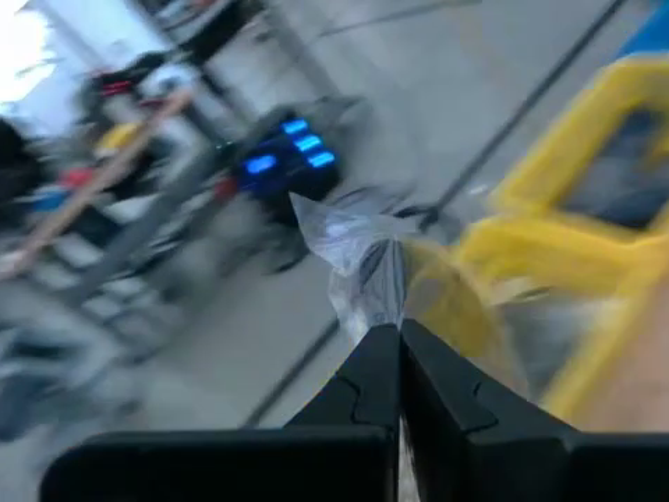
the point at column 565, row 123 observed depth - 0.32 meters
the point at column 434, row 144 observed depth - 2.05 meters
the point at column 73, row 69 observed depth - 2.69 meters
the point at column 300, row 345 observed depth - 1.79 meters
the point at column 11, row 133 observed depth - 2.05 meters
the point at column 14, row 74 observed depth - 2.65 meters
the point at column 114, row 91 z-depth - 2.19 meters
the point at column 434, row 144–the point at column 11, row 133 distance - 1.89 meters
